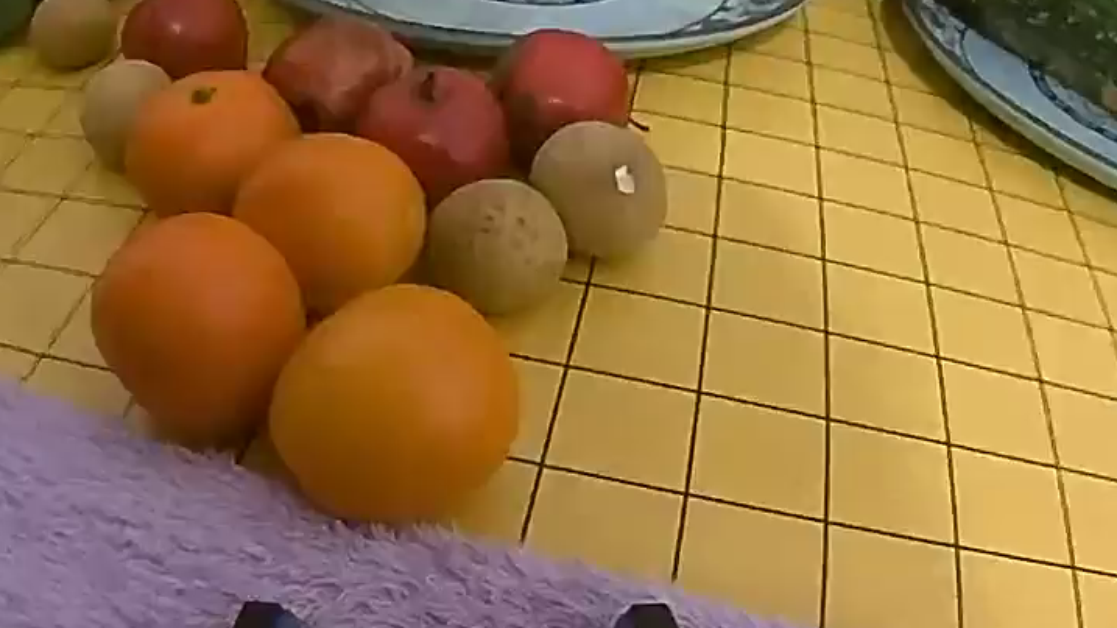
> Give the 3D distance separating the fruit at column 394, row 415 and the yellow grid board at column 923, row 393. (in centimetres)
10.3cm
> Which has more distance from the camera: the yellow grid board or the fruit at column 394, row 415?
the yellow grid board
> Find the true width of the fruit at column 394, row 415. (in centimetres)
3.6cm
